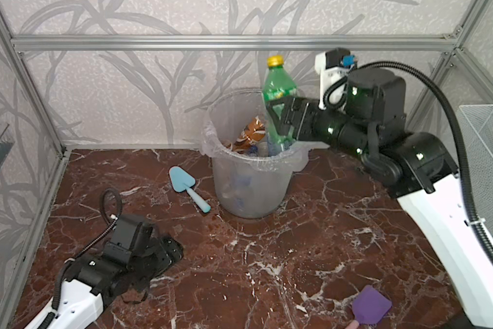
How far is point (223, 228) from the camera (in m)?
1.036
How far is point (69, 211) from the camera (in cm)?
107.7
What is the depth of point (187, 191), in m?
1.113
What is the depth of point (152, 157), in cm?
122.0
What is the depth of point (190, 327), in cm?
85.7
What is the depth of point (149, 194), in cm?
111.8
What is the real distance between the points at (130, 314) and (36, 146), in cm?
63.0
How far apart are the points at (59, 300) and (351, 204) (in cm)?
86.9
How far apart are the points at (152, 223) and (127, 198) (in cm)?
49.5
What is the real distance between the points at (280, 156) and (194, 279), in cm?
39.0
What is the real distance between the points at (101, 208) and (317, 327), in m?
0.573
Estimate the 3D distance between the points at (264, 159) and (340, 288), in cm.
40.1
